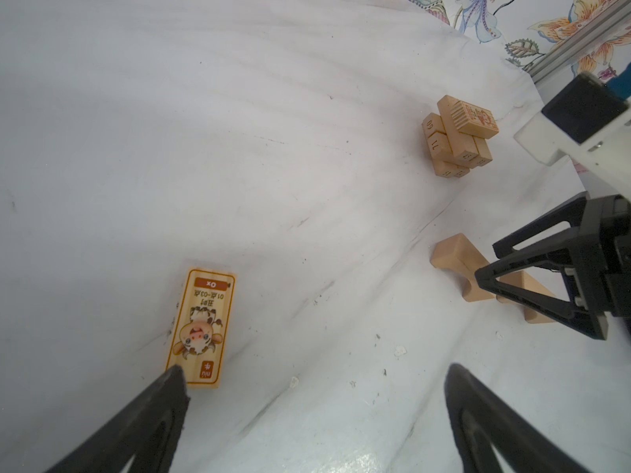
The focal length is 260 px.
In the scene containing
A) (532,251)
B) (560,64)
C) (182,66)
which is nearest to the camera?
(532,251)

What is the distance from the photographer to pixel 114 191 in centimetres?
16.6

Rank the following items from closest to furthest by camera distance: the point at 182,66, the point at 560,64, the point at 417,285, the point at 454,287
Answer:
the point at 182,66 → the point at 417,285 → the point at 454,287 → the point at 560,64

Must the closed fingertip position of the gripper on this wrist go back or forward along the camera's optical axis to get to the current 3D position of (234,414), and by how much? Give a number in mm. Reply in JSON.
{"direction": "forward", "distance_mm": 62}

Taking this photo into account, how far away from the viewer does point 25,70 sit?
16.5 cm

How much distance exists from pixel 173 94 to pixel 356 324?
0.725 ft

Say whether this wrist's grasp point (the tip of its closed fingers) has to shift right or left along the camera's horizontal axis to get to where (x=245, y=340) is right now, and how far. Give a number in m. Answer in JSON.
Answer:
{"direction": "left", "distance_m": 0.045}

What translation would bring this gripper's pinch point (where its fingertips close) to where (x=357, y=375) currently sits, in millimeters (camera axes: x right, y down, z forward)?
(31, 47, 103)

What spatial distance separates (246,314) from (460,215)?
10.79 inches

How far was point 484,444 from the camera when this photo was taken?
8.1 centimetres

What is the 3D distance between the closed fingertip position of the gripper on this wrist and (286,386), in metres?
0.09

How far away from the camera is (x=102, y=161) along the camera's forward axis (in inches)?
6.62

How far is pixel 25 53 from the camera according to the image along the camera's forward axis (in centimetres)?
16.8

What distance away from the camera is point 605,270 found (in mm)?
157

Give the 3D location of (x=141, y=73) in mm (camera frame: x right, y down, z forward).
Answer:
(-131, -115, 198)

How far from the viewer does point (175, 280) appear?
0.17 metres

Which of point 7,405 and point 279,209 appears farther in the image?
point 279,209

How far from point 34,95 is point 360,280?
25.0 centimetres

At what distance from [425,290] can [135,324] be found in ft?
0.76

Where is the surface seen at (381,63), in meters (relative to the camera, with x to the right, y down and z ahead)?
(0.090, -0.220, 0.355)

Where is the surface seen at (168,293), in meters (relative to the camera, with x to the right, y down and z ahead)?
(-0.088, 0.032, 0.162)

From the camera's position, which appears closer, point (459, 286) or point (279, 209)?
point (279, 209)

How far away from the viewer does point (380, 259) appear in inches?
9.59

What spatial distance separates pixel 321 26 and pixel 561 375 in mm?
480

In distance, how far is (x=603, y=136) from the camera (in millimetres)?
153

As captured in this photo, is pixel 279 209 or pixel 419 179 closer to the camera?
pixel 279 209

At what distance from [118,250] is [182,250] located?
33 millimetres
